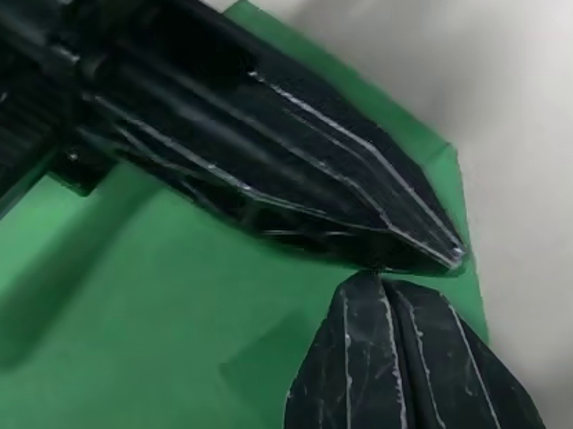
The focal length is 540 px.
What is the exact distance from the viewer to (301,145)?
9.5 centimetres

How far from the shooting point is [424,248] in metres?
0.094

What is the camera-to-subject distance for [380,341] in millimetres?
72

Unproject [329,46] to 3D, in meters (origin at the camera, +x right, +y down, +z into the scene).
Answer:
(0.011, -0.044, 0.143)

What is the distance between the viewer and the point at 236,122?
0.096 m

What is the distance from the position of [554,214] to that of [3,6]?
10.7 cm

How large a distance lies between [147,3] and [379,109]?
0.056 m

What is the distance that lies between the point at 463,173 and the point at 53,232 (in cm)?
9.1

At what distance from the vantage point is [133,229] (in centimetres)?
12.0

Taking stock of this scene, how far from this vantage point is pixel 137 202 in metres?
0.123

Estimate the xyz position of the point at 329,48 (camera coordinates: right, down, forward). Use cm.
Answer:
(1.1, -4.4, 14.3)

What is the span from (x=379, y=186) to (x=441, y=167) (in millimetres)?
29

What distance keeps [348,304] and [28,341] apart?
69 millimetres

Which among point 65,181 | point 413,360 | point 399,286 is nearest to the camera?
point 413,360

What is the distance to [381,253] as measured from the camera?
0.097 metres

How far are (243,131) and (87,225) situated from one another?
0.157 ft

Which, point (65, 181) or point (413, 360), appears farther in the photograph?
point (65, 181)

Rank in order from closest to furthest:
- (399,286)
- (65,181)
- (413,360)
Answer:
(413,360), (399,286), (65,181)

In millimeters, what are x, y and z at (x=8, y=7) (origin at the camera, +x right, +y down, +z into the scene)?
(-44, -33, 91)

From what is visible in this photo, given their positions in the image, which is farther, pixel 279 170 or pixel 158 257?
pixel 158 257

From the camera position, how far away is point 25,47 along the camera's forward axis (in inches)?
3.84

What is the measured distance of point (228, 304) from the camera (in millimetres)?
110

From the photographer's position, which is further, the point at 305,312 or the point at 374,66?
the point at 374,66
